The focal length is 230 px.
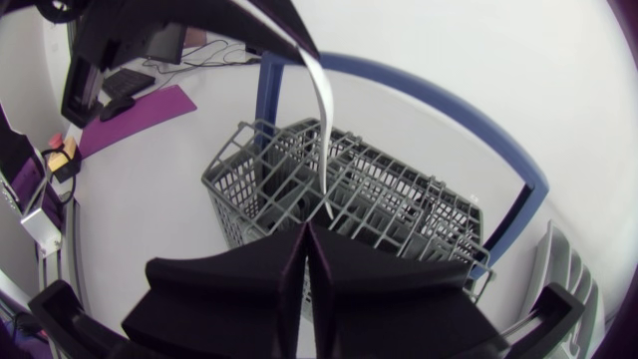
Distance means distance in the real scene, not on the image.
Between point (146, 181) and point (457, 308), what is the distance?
16.15 inches

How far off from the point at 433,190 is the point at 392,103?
538 mm

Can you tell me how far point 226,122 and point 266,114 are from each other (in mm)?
308

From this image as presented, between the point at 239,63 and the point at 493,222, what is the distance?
0.951 metres

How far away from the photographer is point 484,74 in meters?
0.447

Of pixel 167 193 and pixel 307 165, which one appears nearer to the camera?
pixel 307 165

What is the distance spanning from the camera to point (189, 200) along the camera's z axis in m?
0.296

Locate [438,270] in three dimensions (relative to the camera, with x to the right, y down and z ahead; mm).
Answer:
(28, 22, 40)

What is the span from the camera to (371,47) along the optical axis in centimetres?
69.4

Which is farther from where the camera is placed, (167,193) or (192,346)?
(167,193)

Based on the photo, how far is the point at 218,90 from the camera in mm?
601

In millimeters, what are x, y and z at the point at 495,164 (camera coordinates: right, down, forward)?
(520, -11, 477)

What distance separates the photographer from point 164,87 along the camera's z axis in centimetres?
60.7

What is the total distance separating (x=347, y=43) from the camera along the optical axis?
758 millimetres

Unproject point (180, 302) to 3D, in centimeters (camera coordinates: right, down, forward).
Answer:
(-2.7, 2.8, 3.6)

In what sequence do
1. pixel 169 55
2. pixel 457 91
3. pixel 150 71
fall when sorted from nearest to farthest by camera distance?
pixel 457 91 → pixel 169 55 → pixel 150 71

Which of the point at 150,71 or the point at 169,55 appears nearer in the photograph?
the point at 169,55

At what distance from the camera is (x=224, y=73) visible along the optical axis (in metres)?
0.724

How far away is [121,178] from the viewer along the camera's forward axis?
304mm

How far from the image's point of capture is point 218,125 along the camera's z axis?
1.486ft

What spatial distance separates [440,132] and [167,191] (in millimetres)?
651

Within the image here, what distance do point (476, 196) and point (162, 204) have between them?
558mm

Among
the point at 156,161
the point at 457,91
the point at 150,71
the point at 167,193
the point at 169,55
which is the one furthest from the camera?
the point at 150,71
